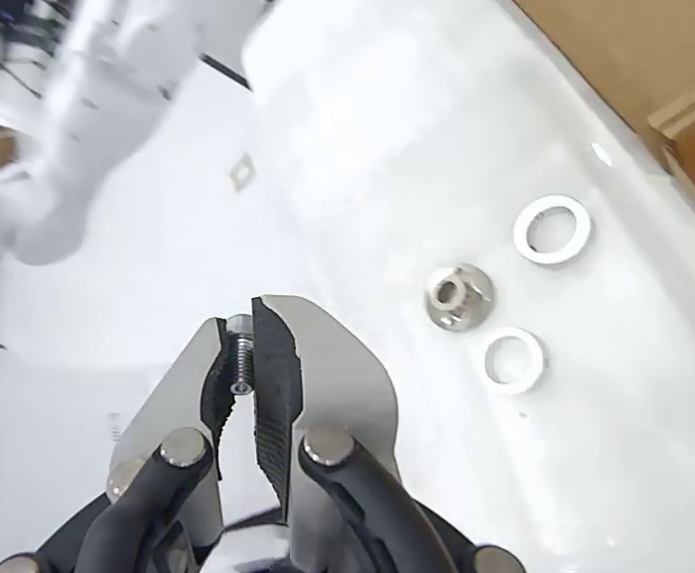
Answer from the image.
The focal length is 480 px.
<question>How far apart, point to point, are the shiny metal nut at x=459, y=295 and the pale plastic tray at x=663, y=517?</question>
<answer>About 19.5 cm apart.</answer>
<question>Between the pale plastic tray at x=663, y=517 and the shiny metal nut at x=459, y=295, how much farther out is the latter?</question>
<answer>Looks like 10.0 cm.</answer>
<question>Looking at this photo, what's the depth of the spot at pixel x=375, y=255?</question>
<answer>Around 48.6 cm.</answer>
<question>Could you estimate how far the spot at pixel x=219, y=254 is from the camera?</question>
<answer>198.7 cm.</answer>
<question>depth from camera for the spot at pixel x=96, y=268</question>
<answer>That's 287.6 cm.</answer>
